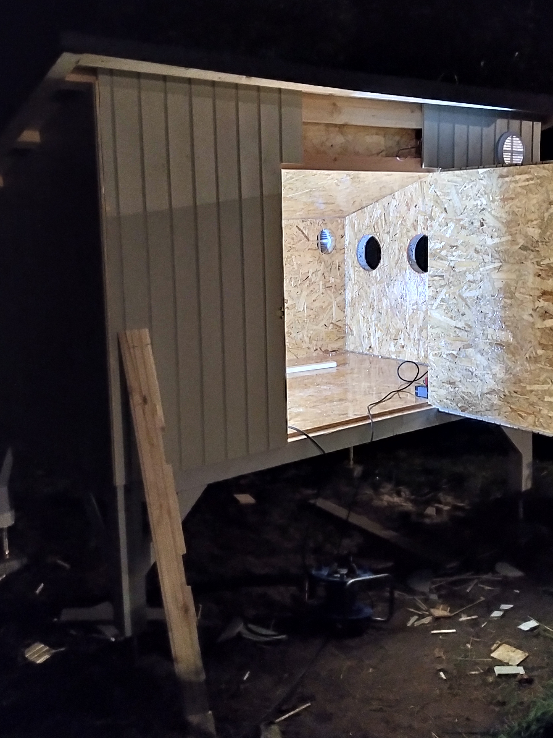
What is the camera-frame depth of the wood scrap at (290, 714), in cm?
252.3
